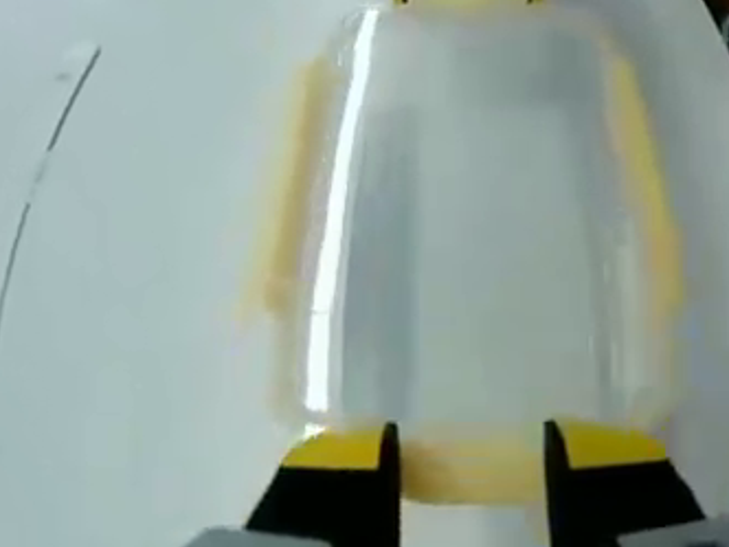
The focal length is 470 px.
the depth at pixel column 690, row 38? Around 10.0 inches.
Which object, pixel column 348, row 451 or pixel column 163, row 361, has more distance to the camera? Pixel column 163, row 361 is more distant.
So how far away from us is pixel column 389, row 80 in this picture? I'd say 11.1 inches.
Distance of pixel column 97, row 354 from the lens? Its depth is about 10.1 inches.
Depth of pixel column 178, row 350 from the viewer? 9.7 inches, roughly.
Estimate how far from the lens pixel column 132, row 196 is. 11.4 inches or so.
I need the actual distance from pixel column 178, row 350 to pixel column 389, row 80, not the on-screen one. Around 8.3 inches.
